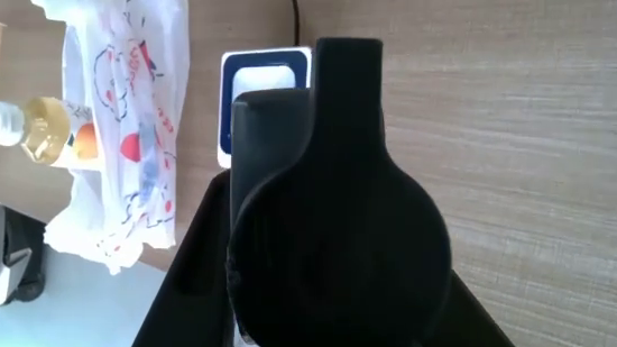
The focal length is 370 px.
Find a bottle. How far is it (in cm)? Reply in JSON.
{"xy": [48, 127], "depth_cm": 36.0}
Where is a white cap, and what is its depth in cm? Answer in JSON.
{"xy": [3, 116], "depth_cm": 33.4}
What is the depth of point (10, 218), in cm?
162.4
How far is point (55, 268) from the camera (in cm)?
178.3
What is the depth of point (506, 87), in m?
0.265
